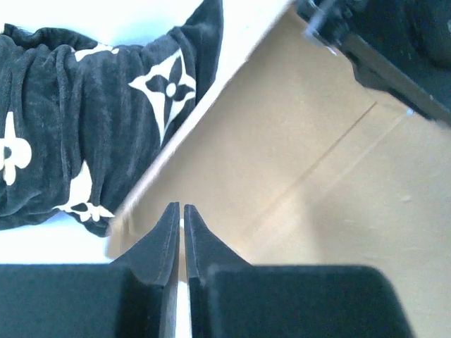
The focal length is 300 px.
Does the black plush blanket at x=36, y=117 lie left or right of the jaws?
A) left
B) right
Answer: A
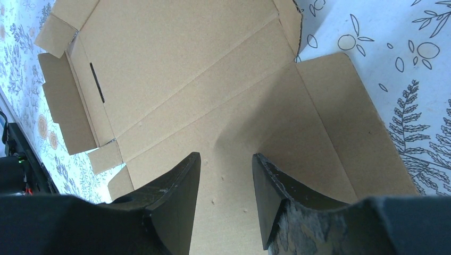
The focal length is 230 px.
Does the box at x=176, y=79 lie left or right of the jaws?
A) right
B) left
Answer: B
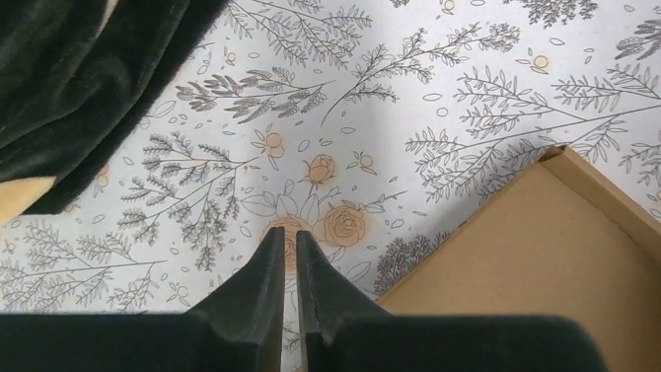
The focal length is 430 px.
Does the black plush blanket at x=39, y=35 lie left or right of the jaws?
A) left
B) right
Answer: A
